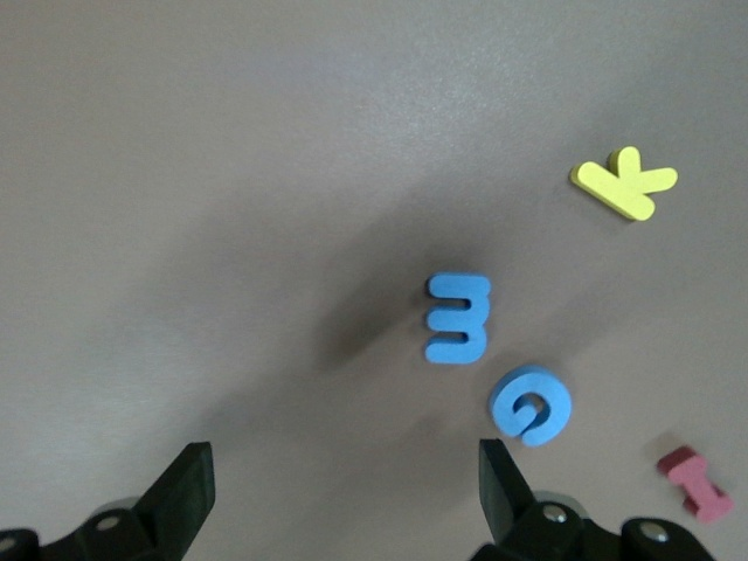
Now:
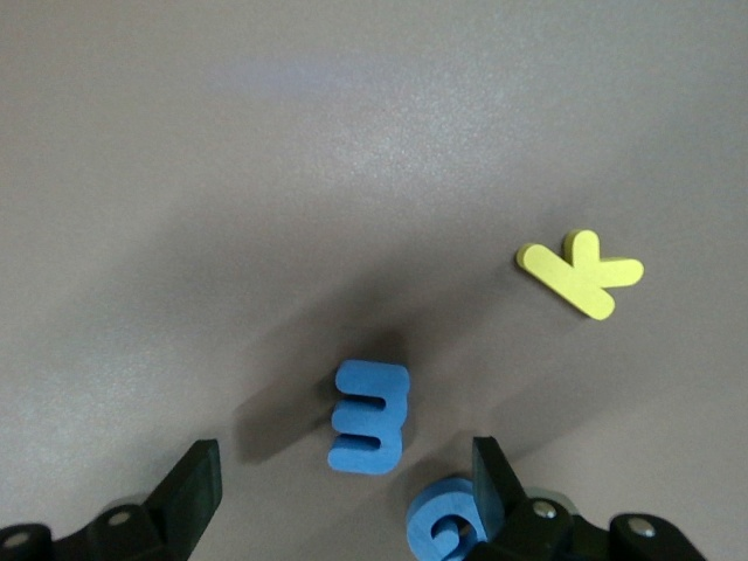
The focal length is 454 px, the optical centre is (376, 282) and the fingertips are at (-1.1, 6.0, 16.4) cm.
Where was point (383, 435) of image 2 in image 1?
[471, 330]
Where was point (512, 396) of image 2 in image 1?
[576, 293]
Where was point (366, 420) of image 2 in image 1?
[455, 319]
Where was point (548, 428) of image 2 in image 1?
[607, 318]
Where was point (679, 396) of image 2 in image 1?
[712, 282]
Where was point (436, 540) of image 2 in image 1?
[517, 414]
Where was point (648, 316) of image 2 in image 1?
[682, 215]
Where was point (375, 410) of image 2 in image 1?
[463, 310]
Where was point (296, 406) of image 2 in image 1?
[393, 313]
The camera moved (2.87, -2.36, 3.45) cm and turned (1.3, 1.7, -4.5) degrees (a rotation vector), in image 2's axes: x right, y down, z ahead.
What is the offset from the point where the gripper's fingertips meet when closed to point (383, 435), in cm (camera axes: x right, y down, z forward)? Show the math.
Match in image 1: (471, 330)
Lens distortion: small
Corrected for the turn = (471, 330) rotated by (-1.3, -1.7, 4.5) degrees = (453, 347)
Parallax in y = 347 - 435 = -88 px
Pixels from centre = 347 - 282 = 65 px
Depth = (focal length * move down - pixels from centre * move ahead) / parallax = (454 * (-2.36) - 65 * 3.45) / (-88) = (-1071.44 - 224.25) / (-88) = -1295.69 / (-88) = 14.7 cm
Right of the camera = (x - centre x) * depth / focal length = (383 - 376) * 14.7 / 454 = 0.2 cm
Down from the camera = (y - centre y) * depth / focal length = (435 - 282) * 14.7 / 454 = 5.0 cm
Offset = (right, down, depth) - fingertips = (0.2, 5.0, 14.7) - (-1.1, 6.0, 16.4) = (1.3, -1.0, -1.7) cm
Between the fingers? maybe
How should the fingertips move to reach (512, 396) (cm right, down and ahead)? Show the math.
Match in image 1: (576, 293)
Lens distortion: small
Corrected for the turn = (576, 293) rotated by (-1.3, -1.7, 4.5) degrees = (559, 318)
Parallax in y = 318 - 396 = -78 px
Pixels from centre = 318 - 282 = 36 px
Depth = (focal length * move down - pixels from centre * move ahead) / parallax = (454 * (-2.36) - 36 * 3.45) / (-78) = (-1071.44 - 124.2) / (-78) = -1195.64 / (-78) = 15.3 cm
Right of the camera = (x - centre x) * depth / focal length = (512 - 376) * 15.3 / 454 = 4.6 cm
Down from the camera = (y - centre y) * depth / focal length = (396 - 282) * 15.3 / 454 = 3.8 cm
Offset = (right, down, depth) - fingertips = (4.6, 3.8, 15.3) - (-1.1, 6.0, 16.4) = (5.7, -2.2, -1.1) cm
Between the fingers? no
